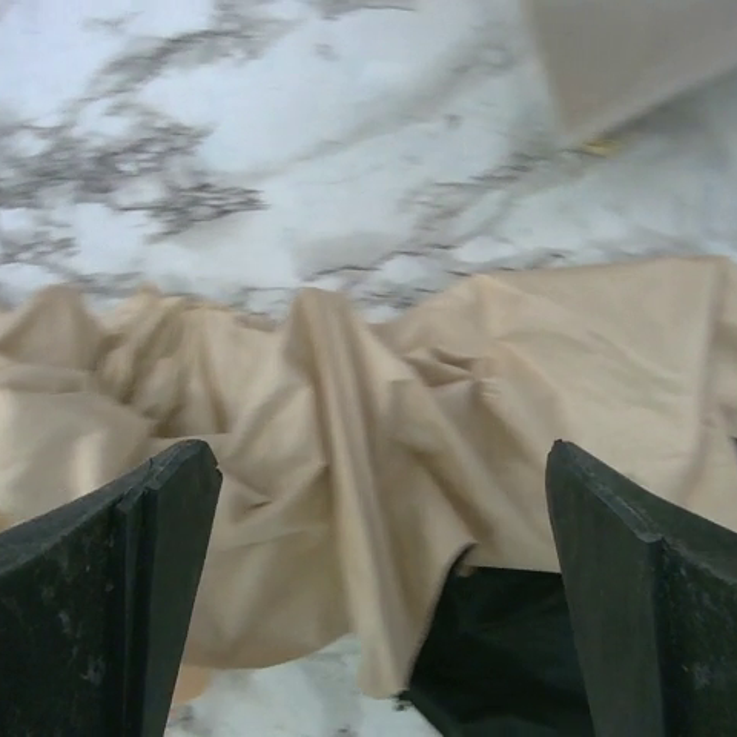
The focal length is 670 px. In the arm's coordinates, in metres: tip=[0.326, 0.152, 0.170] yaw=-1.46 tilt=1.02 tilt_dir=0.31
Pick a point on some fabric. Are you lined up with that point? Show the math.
Fabric: at (381, 429)
Going straight down, the gripper lands at: (477, 453)
Gap right in the image ~ -0.031 m
Gap up in the image ~ 0.009 m
Image right, in the arm's axes = (cos(yaw), sin(yaw)) = (cos(-1.46), sin(-1.46)) = (0.111, -0.994)
Image up, in the arm's axes = (-sin(yaw), cos(yaw)) = (0.994, 0.111)
Move = gap right * image right + gap up * image up = -0.031 * (0.111, -0.994) + 0.009 * (0.994, 0.111) = (0.006, 0.032) m
Target = tip + move = (0.326, 0.152) + (0.006, 0.032) = (0.332, 0.184) m
Distance to move = sqrt(0.006**2 + 0.032**2) = 0.033 m
Lined up (within 0.02 m)? 0.033 >= 0.02, so no
